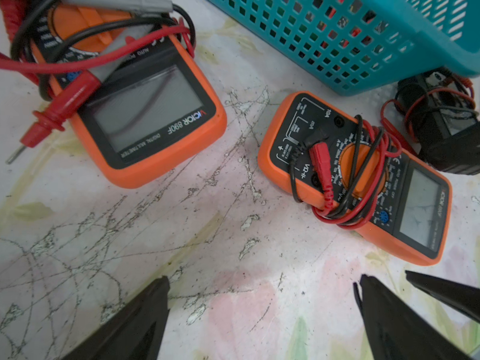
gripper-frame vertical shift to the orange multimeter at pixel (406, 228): 1 in down
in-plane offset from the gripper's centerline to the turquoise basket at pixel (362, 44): 3 in to the right / 4 in up
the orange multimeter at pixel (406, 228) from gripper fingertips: 5 in
